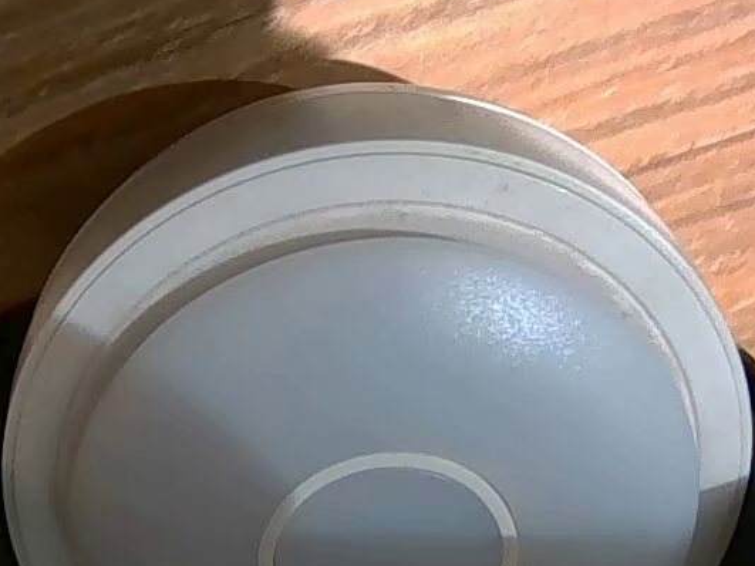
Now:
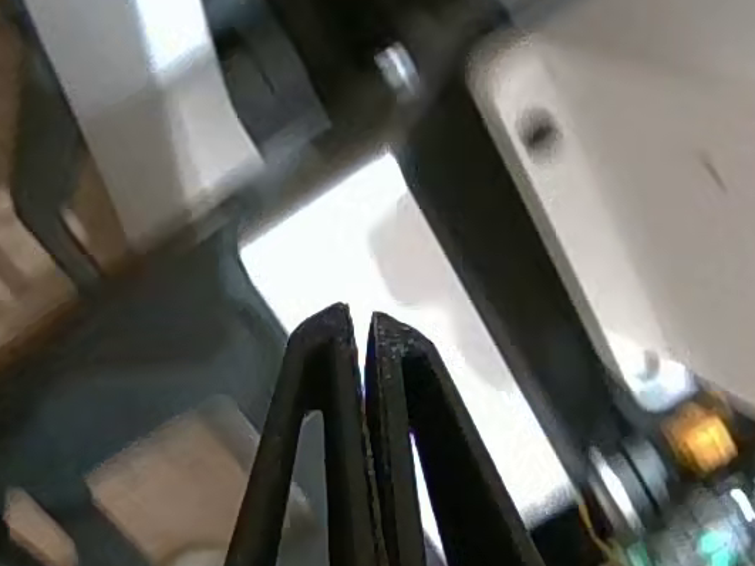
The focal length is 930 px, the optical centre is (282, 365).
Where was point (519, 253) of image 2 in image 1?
out of view
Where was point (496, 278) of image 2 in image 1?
out of view
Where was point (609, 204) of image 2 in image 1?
out of view
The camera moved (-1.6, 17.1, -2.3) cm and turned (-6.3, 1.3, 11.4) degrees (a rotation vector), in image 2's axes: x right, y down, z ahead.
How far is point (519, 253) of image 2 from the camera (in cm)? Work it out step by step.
Same point in image 1: out of view, so can't triangulate
Estimated depth ≈ 28.8 cm
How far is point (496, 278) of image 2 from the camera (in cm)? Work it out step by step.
Same point in image 1: out of view, so can't triangulate
Estimated depth ≈ 28.9 cm
